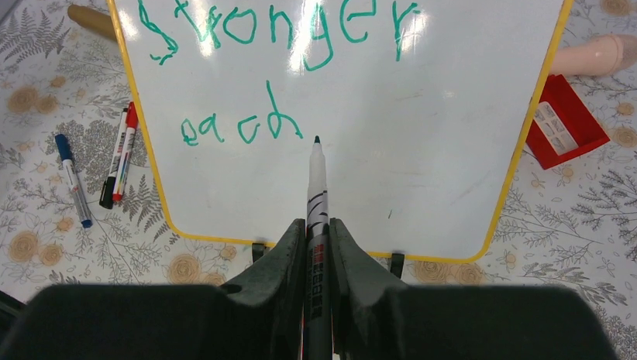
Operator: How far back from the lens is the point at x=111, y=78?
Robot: Around 48.8 cm.
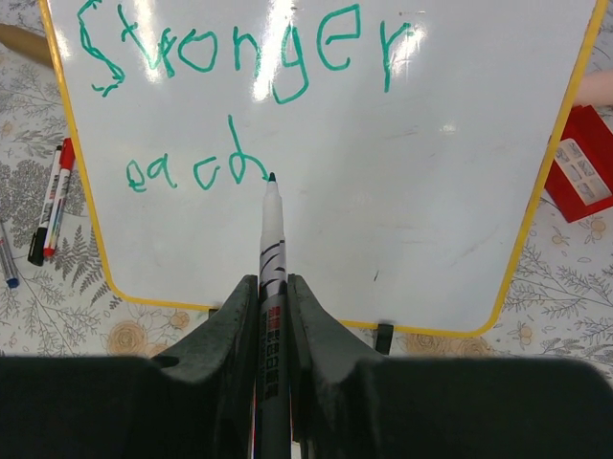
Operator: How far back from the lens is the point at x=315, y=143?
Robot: Around 29.6 cm.
